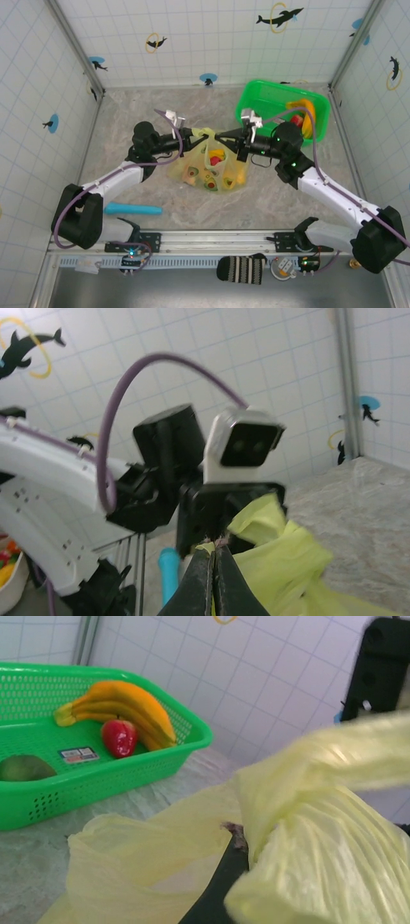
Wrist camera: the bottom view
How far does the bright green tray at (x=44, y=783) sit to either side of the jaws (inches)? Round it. Looks like 8 inches to the left.
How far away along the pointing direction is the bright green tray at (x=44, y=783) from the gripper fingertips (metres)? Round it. 0.17 metres or so.
